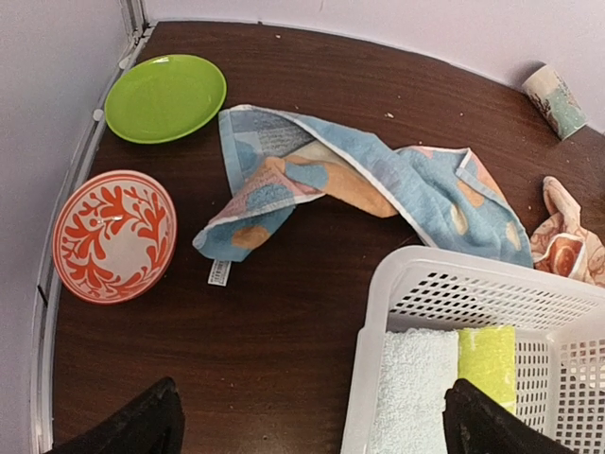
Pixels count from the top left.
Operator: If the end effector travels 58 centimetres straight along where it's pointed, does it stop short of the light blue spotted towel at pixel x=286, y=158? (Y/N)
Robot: N.
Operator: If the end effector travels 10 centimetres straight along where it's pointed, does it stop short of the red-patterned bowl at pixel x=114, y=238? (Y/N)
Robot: Y.
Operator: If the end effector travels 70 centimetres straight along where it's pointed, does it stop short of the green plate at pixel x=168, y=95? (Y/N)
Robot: N.
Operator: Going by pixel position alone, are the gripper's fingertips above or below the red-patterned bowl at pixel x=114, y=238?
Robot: Below.
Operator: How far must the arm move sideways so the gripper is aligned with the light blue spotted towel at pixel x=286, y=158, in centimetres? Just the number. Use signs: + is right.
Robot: -2.8
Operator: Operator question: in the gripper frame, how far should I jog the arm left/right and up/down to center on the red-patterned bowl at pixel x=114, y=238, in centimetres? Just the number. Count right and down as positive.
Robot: (-18.7, 2.3)
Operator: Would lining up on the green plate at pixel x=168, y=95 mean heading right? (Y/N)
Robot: N.
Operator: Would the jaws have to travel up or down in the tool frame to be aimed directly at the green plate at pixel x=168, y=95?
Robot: up
